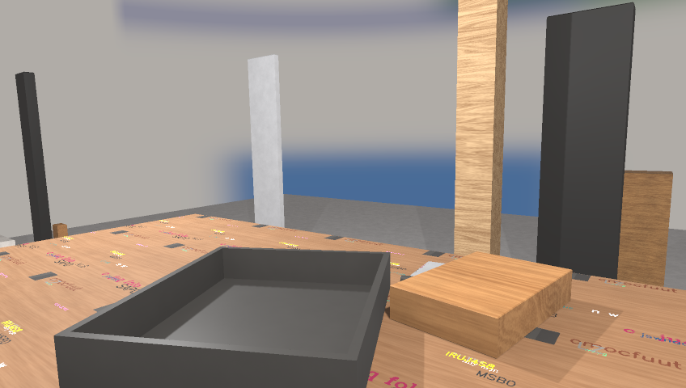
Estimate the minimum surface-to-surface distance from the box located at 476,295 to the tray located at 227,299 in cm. Around 0.7 centimeters.
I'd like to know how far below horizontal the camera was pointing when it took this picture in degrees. Around 8 degrees.
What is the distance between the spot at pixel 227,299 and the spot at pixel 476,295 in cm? Around 27.7 centimeters.
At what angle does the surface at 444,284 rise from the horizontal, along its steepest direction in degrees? Around 0 degrees.
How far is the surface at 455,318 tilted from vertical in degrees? Around 0 degrees.
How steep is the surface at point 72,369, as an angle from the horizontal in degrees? Around 90 degrees.
